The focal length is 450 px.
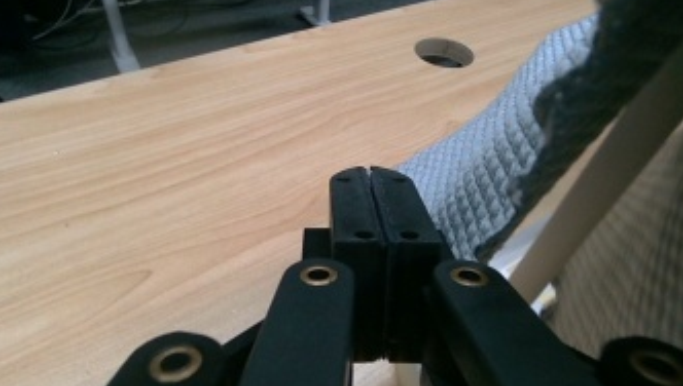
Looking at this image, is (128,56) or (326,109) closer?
(326,109)

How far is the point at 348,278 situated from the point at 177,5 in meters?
1.960

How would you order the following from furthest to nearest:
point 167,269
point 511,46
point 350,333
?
point 511,46
point 167,269
point 350,333

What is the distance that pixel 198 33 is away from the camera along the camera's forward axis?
1.603 m

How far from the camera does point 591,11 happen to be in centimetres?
46.1

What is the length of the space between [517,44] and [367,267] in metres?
0.380

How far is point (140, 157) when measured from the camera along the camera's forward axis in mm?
257

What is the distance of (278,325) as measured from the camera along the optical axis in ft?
0.200

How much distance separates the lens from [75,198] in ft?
0.760

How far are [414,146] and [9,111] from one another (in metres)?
0.260

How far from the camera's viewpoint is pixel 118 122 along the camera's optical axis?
27.6 cm

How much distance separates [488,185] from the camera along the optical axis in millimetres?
109

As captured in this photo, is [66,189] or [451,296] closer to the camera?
[451,296]

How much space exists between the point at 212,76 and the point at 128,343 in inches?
7.93

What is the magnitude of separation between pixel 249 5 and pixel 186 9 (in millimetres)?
256

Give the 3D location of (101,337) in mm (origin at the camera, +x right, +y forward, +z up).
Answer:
(-100, 183, -60)

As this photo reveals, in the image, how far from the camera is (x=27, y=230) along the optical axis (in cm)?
21.4

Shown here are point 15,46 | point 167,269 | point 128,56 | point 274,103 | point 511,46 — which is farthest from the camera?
point 128,56

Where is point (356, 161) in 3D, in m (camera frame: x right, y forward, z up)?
(0.009, 0.270, 0.019)

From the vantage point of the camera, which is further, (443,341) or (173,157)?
(173,157)

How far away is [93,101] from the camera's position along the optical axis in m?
0.288

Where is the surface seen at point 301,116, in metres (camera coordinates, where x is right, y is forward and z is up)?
(-0.027, 0.297, 0.052)

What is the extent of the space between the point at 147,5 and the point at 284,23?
559 mm
